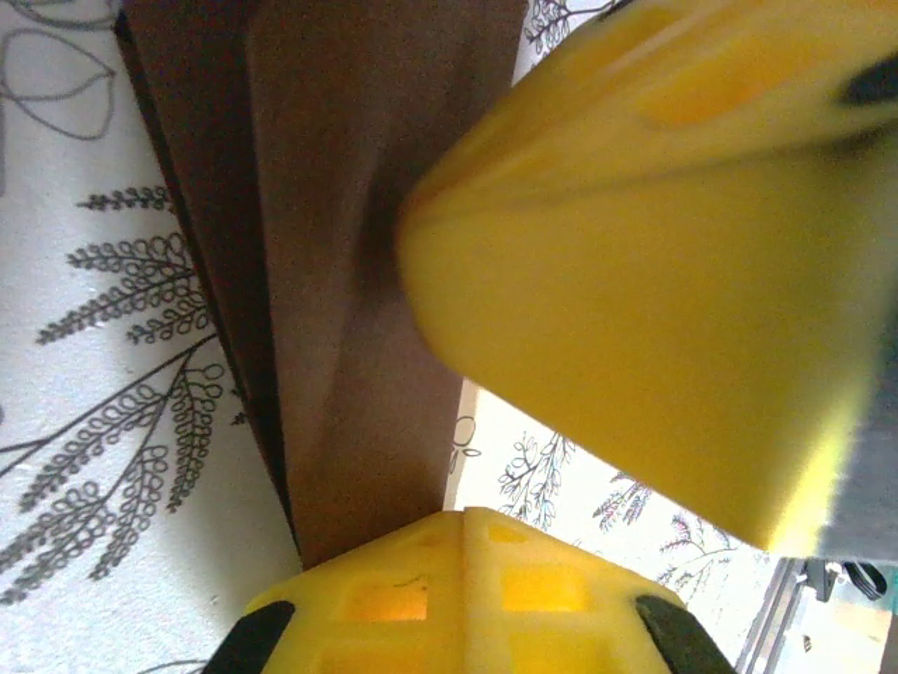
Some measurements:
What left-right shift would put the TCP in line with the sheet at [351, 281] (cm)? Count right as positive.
-1.5
